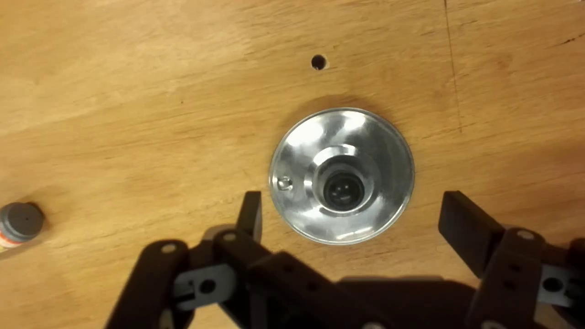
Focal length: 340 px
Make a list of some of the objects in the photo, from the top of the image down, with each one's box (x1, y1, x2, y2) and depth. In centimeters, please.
shiny metal pot lid: [269, 107, 414, 244], 20.7 cm
grey capped bottle: [0, 202, 44, 252], 22.4 cm

